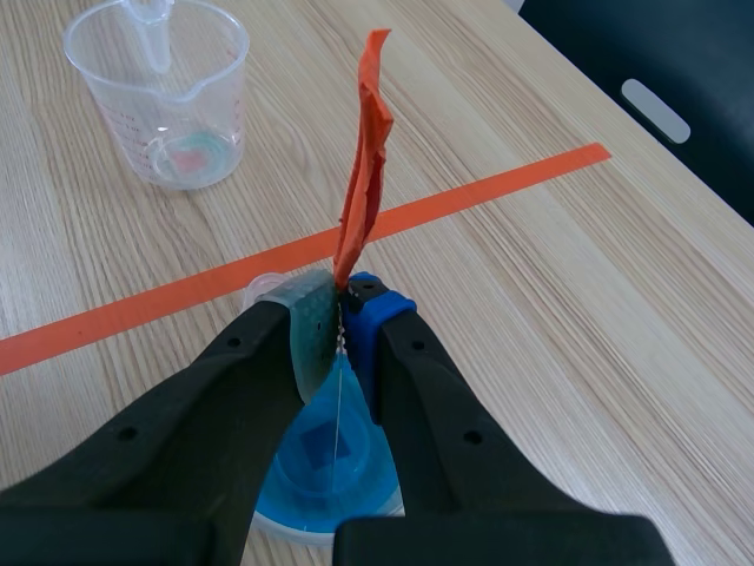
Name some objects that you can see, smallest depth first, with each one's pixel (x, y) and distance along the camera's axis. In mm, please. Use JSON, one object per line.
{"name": "orange tape strip", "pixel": [25, 349], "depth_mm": 239}
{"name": "clear plastic measuring cup", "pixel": [165, 78], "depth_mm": 301}
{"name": "black plastic chair", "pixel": [698, 56], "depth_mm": 437}

